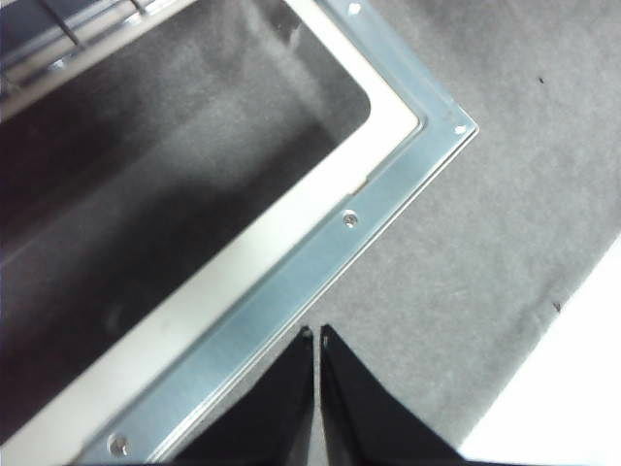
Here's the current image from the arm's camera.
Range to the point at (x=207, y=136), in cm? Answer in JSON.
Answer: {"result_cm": 23.0}
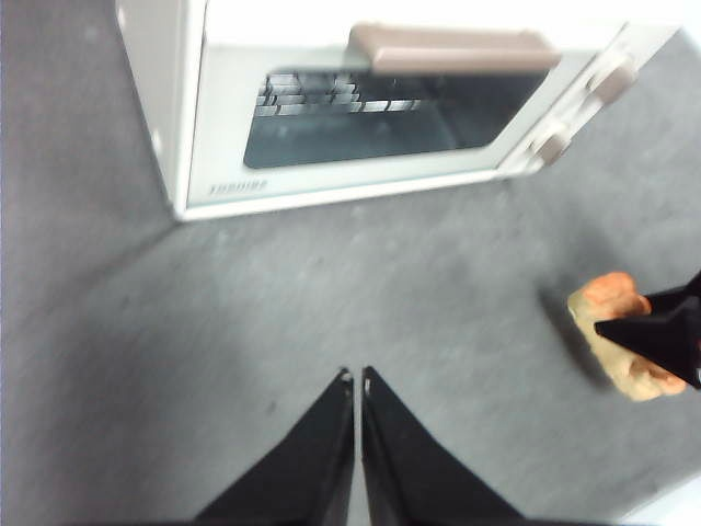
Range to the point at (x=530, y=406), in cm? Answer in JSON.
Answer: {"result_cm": 41.0}
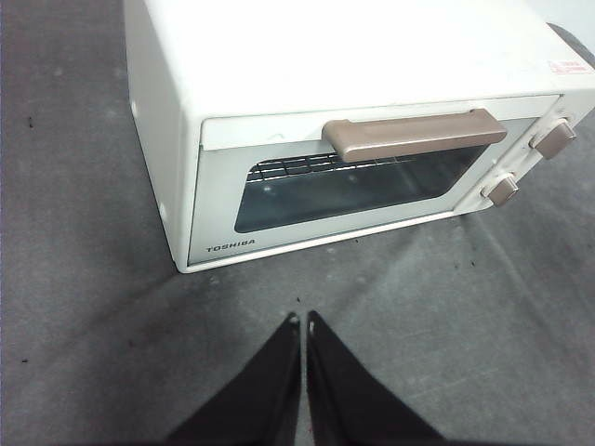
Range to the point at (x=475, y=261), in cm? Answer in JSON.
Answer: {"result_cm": 48.5}
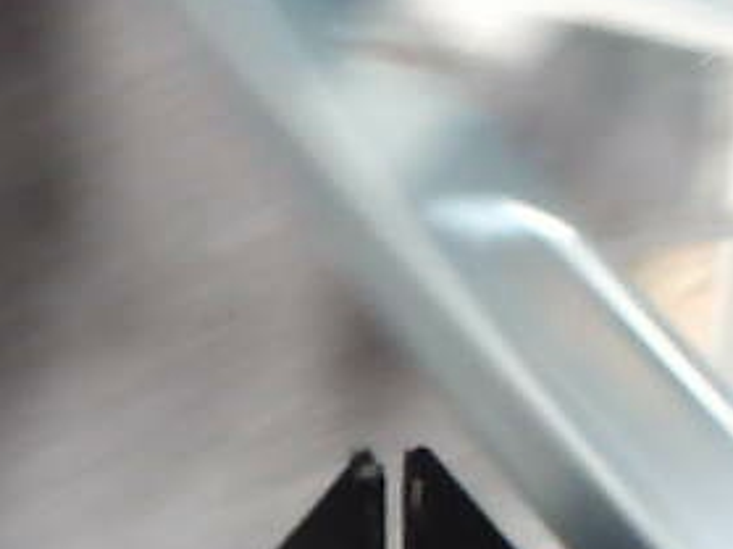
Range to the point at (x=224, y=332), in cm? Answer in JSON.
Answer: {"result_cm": 19.6}
